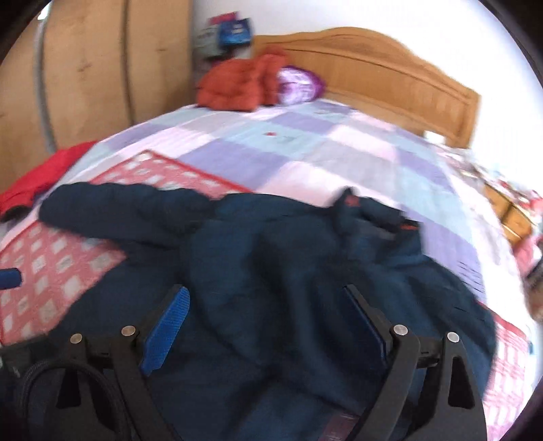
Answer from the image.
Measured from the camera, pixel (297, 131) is 80cm away.
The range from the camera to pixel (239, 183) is 48cm.
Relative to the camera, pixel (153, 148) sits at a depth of 64cm.
